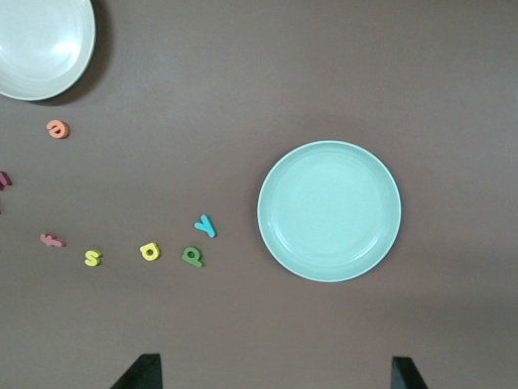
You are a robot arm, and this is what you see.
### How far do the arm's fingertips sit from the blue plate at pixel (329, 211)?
40.8 cm

